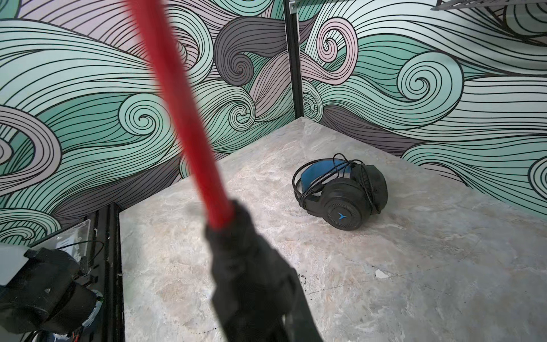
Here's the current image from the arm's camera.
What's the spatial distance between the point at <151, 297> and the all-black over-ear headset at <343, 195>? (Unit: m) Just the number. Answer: 0.412
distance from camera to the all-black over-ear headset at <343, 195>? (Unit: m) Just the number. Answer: 0.360
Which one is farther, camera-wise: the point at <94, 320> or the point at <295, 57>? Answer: point at <295, 57>
